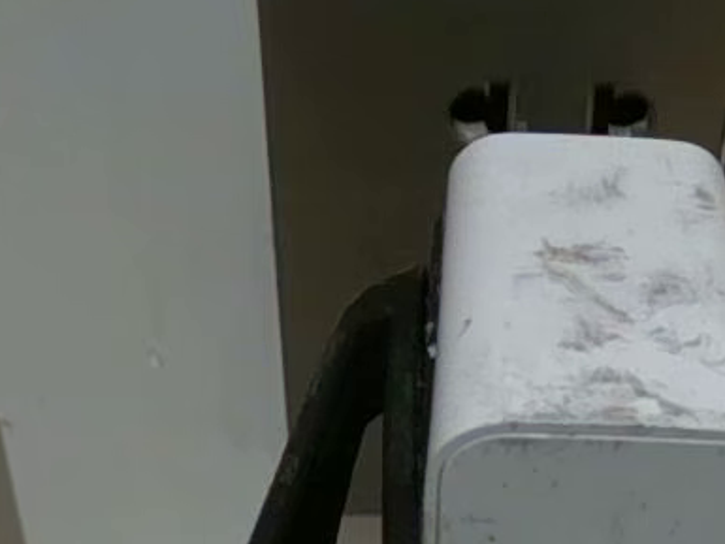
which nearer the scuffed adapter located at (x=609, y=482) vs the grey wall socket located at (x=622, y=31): the scuffed adapter
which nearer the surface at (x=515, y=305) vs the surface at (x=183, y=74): the surface at (x=515, y=305)
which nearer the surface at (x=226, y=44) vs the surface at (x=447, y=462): the surface at (x=447, y=462)
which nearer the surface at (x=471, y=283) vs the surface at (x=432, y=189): the surface at (x=471, y=283)
